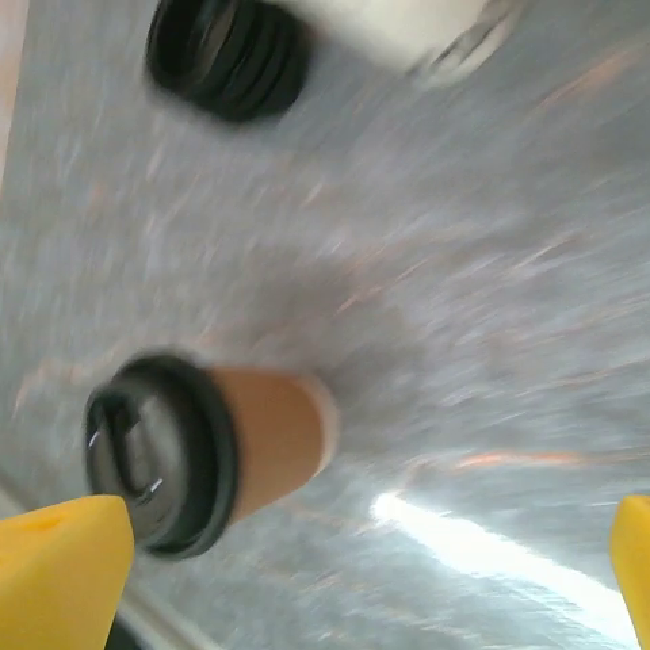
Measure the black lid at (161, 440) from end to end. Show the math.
Actual span ≈ 8.4 cm
Endpoints: (161, 354), (161, 555)
Span in pixels = 555 − 354 = 201 px
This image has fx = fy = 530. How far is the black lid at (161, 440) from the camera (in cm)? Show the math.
Depth = focal length × actual span / span in pixels = 530 × 8.4 / 201 = 22.1 cm
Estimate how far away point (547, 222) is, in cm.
23.6
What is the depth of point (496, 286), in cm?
24.7
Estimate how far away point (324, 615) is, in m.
0.290
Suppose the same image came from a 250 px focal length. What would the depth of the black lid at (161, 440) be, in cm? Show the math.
Depth = focal length × actual span / span in pixels = 250 × 8.4 / 201 = 10.4 cm
